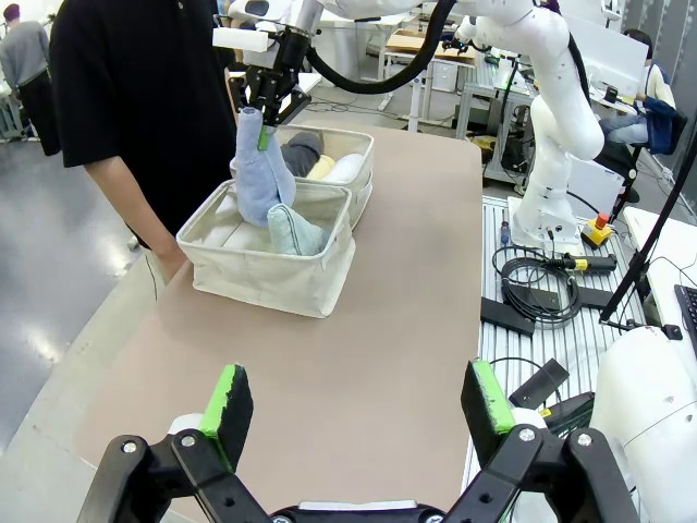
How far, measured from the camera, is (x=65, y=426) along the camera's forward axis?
51.03 inches

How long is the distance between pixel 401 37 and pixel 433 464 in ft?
10.156

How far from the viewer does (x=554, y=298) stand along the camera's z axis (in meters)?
0.892

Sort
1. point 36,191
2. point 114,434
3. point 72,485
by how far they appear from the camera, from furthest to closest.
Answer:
point 36,191, point 72,485, point 114,434

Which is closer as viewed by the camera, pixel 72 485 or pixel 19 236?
pixel 72 485

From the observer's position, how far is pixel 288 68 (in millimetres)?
485

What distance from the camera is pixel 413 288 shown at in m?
0.739

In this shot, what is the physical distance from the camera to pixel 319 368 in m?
0.612

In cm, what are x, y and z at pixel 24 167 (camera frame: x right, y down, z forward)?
(-329.1, -101.4, 296.7)

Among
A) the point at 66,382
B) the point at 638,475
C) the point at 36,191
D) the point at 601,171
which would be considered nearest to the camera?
the point at 638,475

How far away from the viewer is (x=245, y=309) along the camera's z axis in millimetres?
693

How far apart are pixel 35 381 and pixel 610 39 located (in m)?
4.033

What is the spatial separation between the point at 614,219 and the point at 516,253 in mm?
1897

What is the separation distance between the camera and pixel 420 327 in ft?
2.211

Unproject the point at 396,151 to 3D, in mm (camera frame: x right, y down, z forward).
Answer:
(146, -334, 1112)

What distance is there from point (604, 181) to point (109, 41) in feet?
8.670

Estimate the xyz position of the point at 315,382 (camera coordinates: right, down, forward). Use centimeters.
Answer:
(-4.9, 18.1, 59.4)

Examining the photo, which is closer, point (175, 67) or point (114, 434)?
point (114, 434)

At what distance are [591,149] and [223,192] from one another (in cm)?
85.8

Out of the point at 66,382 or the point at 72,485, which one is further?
the point at 66,382

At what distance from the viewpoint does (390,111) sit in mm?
3746

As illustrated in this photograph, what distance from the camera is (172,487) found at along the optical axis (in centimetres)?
9.4

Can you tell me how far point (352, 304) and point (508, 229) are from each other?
618mm
